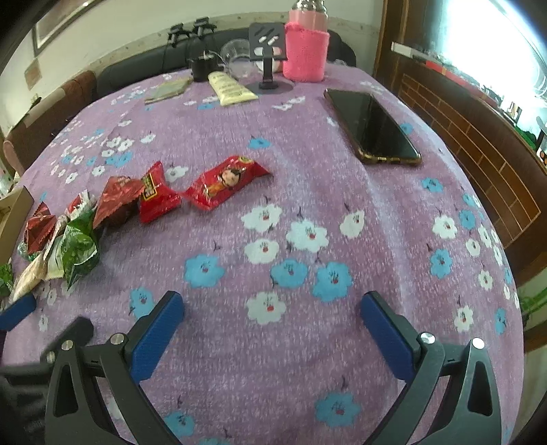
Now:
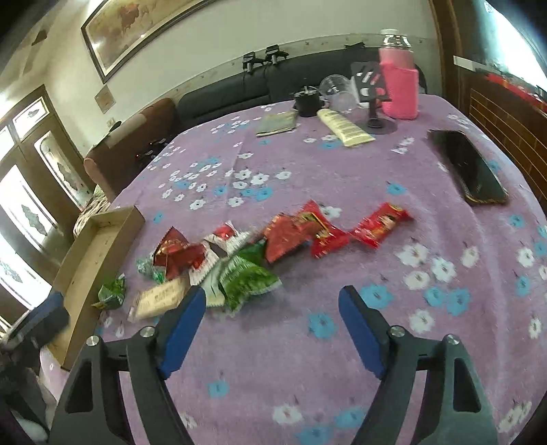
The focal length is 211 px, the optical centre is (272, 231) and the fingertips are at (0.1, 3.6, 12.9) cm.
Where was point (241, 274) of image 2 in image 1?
[70, 244]
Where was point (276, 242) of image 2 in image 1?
[102, 207]
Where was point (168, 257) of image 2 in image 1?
[29, 233]
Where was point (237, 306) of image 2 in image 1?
[71, 279]
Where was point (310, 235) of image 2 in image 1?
[140, 198]
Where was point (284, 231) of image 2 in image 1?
[109, 195]
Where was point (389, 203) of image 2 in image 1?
[240, 156]
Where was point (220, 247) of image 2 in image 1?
[69, 219]
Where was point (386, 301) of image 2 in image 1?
[217, 278]
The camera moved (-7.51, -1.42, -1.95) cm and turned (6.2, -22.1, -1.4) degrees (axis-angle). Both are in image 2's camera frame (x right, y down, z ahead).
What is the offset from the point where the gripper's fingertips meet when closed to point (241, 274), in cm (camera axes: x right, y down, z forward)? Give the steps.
In image 1: (70, 244)
Lens distortion: too large to triangulate
Depth by eye ≈ 16.5 cm
Right of the camera = (x − centre x) × depth / focal length = (241 − 272) × 16.5 / 211 = -2.4 cm
Down from the camera = (y − centre y) × depth / focal length = (274 − 231) × 16.5 / 211 = 3.4 cm
Offset = (right, down, depth) − fingertips = (-2.4, 3.4, 16.5) − (0.1, 3.6, 12.9) = (-2.5, -0.2, 3.6) cm
Is that point where the fingertips would close? no
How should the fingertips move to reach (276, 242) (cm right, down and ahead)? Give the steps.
In image 1: (102, 207)
Lens distortion: too large to triangulate
Depth by eye ≈ 17.7 cm
Right of the camera = (x − centre x) × depth / focal length = (276 − 272) × 17.7 / 211 = 0.3 cm
Down from the camera = (y − centre y) × depth / focal length = (242 − 231) × 17.7 / 211 = 0.9 cm
Offset = (right, down, depth) − fingertips = (0.3, 0.9, 17.7) − (0.1, 3.6, 12.9) = (0.2, -2.7, 4.8) cm
Is that point where the fingertips would close? no
